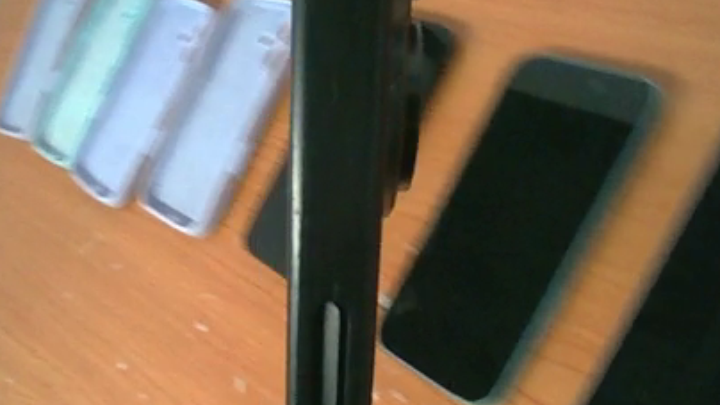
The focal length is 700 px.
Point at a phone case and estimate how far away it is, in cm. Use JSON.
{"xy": [225, 102], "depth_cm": 43.6}
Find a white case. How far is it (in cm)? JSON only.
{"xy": [123, 138], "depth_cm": 49.7}
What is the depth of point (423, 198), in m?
0.332
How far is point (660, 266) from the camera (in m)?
0.253
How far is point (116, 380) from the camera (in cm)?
44.1
